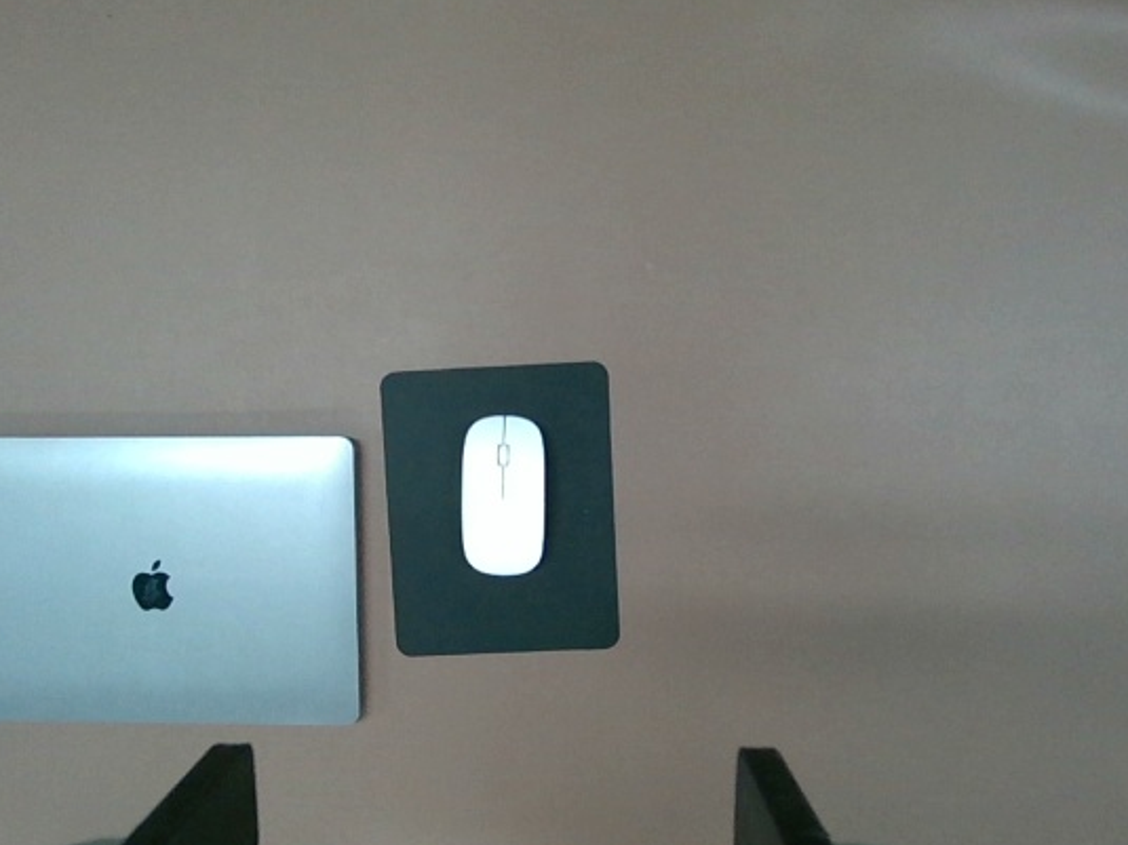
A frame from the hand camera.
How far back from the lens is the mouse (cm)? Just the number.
57.2
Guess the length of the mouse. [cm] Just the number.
11.3
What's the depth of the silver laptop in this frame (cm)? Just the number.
59.2
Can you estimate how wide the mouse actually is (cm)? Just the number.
5.8
